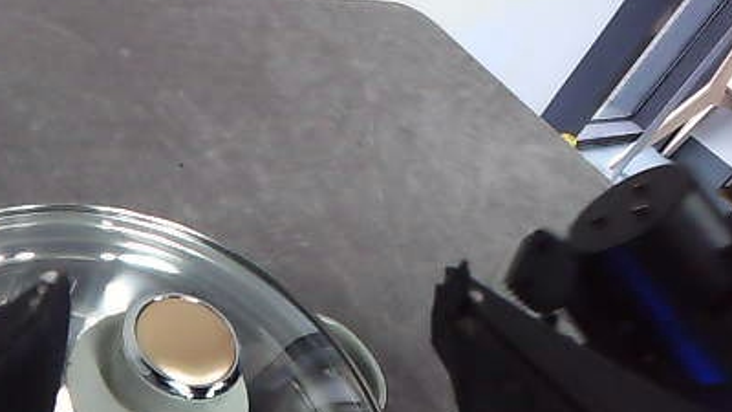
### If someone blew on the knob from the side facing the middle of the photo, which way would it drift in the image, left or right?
left

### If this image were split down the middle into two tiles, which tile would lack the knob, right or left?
right

